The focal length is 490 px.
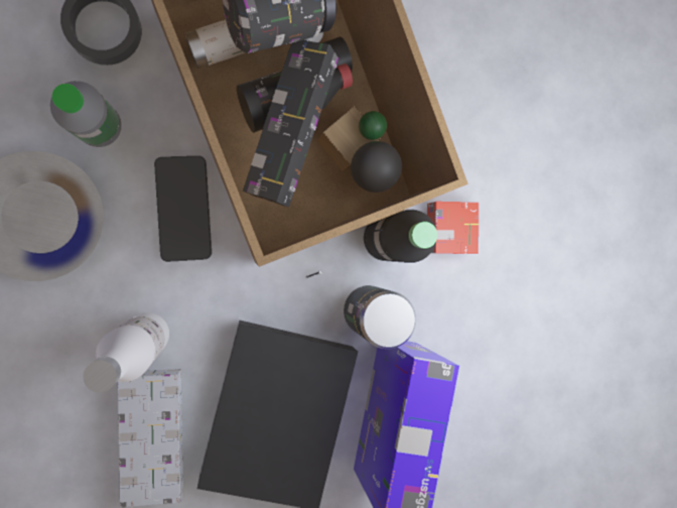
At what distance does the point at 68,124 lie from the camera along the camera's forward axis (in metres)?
0.565

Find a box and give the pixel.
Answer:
(291, 121)

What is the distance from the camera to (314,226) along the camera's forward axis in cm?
71.6

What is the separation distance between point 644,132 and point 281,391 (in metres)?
0.702

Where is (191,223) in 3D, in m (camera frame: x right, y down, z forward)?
(-0.204, -0.043, 0.677)

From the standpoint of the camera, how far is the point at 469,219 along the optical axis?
2.382 feet

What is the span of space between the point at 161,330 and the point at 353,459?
34.0cm

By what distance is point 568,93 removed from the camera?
2.609 ft

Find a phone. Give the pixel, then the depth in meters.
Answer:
(182,208), 0.674 meters

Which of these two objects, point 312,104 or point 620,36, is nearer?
point 312,104

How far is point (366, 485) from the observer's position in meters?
0.664

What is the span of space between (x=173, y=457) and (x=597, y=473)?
0.658m

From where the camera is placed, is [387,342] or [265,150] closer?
[265,150]

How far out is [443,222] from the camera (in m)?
0.718

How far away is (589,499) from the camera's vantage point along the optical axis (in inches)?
31.84

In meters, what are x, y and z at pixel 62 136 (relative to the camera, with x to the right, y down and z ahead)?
(-0.374, -0.159, 0.650)

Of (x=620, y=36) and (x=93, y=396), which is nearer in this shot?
(x=93, y=396)

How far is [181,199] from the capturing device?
674 millimetres

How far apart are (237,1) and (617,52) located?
0.631 m
